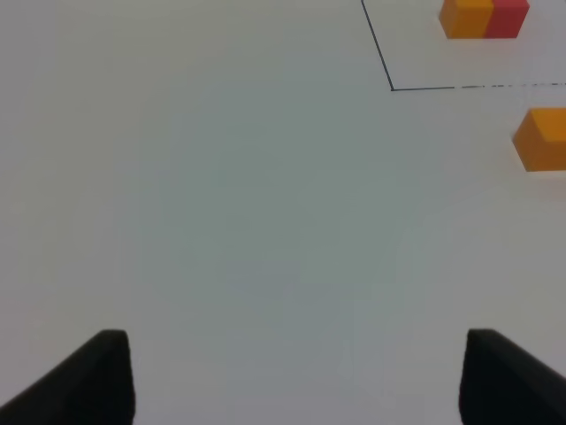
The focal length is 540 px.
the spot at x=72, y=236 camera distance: 407 millimetres
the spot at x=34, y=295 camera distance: 375 millimetres
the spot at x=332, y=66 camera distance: 537 millimetres
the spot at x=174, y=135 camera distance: 475 millimetres
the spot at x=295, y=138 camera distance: 476 millimetres
